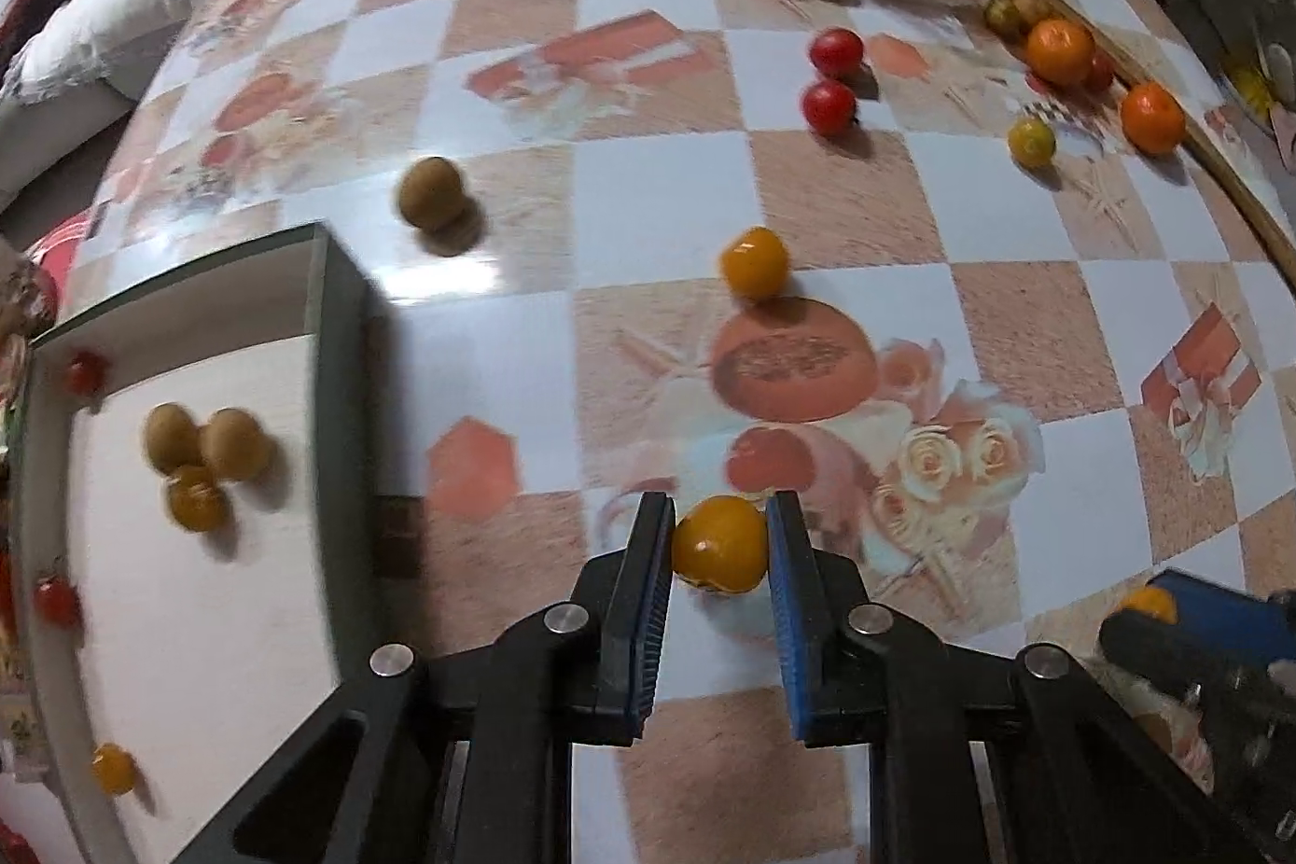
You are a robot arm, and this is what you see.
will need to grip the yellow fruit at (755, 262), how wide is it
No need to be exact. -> approximately 2 centimeters
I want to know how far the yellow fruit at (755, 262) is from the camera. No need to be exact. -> approximately 17 centimeters
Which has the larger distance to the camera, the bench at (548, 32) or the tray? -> the bench
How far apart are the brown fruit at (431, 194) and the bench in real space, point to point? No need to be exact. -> approximately 11 centimeters
